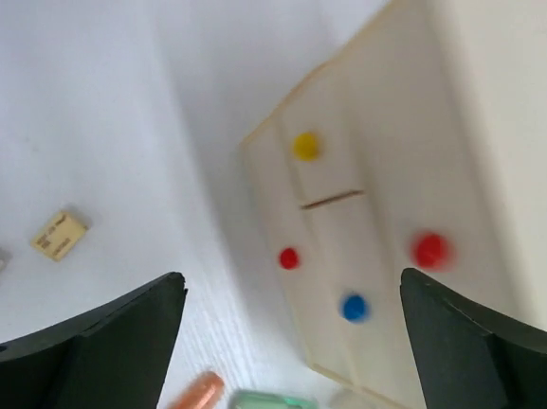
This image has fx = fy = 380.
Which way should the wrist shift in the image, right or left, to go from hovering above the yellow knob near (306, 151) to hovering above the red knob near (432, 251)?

Right.

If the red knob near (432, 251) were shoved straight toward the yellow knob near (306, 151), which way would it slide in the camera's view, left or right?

Left.

